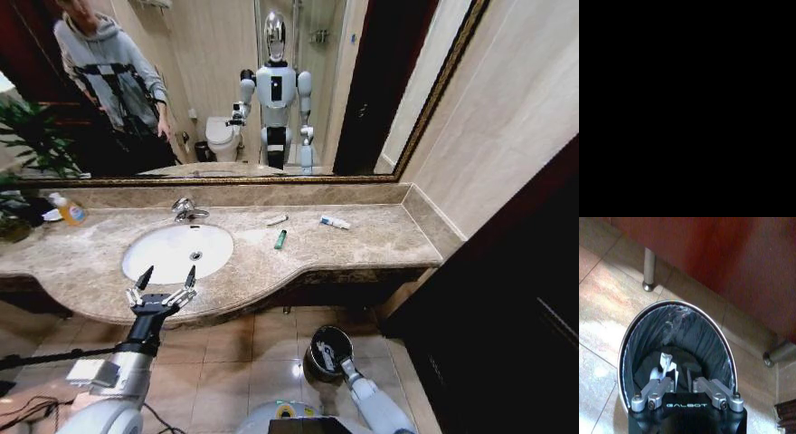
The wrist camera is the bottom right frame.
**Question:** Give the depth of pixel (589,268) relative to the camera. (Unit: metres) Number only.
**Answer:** 0.619

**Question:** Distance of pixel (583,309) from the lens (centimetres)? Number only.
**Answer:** 54.7

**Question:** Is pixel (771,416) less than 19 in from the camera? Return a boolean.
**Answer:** false

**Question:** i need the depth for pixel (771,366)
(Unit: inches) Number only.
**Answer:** 27.8

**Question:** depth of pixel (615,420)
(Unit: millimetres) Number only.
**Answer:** 453

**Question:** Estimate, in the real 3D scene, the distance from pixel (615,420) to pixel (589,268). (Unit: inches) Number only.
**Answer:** 19.6

